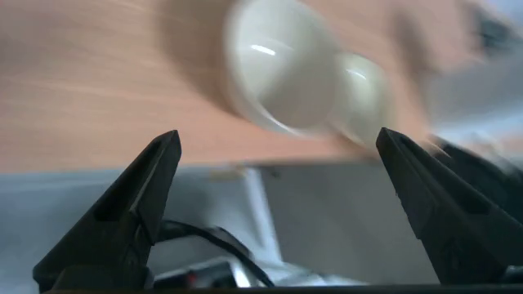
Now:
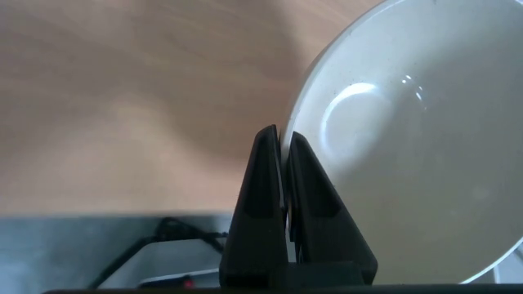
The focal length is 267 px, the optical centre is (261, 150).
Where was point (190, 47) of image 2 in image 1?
[181, 53]
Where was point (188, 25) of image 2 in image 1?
[177, 39]
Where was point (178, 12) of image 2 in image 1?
[169, 31]
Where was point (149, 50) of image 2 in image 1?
[155, 57]
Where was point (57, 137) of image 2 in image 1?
[108, 116]
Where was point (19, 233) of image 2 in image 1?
[25, 251]
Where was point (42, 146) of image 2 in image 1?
[101, 122]
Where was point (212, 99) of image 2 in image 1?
[200, 86]
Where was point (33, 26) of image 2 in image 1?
[85, 49]
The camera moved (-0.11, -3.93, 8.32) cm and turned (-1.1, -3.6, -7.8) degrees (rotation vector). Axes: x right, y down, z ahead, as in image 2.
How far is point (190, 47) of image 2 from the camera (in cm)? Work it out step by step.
In image 1: (181, 53)
Lens distortion: small
Corrected for the turn = (181, 53) rotated by (1.1, 3.6, 7.8) degrees = (212, 40)
Disparity in x = 212 - 190 = 22 px
Pixels from centre = 212 - 261 = -49 px
Depth = (focal length * move right - pixels from centre * move ahead) / disparity = (267 * (-0.11) - (-49) * 8.32) / 22 = (-29.37 - (-407.68)) / 22 = 378.31 / 22 = 17.2 cm
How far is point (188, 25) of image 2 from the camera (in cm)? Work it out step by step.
In image 1: (177, 39)
Lens distortion: small
Corrected for the turn = (177, 39) rotated by (1.1, 3.6, 7.8) degrees = (210, 26)
Disparity in x = 210 - 188 = 22 px
Pixels from centre = 210 - 261 = -51 px
Depth = (focal length * move right - pixels from centre * move ahead) / disparity = (267 * (-0.11) - (-51) * 8.32) / 22 = (-29.37 - (-424.32)) / 22 = 394.95 / 22 = 18.0 cm
